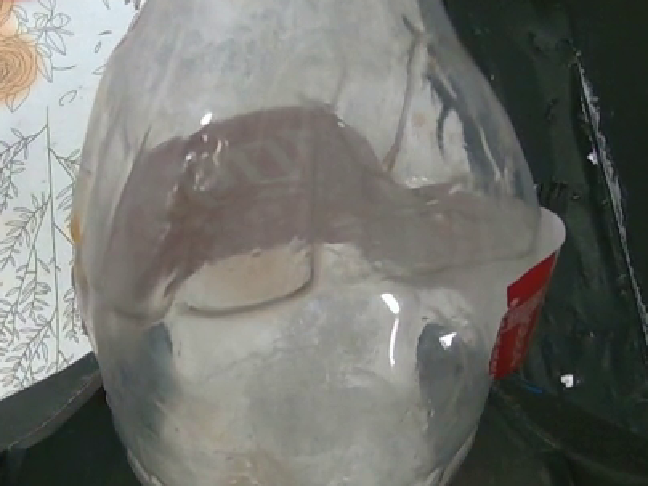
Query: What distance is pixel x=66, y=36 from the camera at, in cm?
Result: About 33.1 cm
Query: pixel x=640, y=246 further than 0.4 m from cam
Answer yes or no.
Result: No
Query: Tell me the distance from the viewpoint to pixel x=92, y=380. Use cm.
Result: About 10.2 cm
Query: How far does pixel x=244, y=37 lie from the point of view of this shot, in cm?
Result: About 31.4 cm
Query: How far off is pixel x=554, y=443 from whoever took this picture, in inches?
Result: About 3.2 in
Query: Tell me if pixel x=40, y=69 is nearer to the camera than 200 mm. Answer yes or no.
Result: No
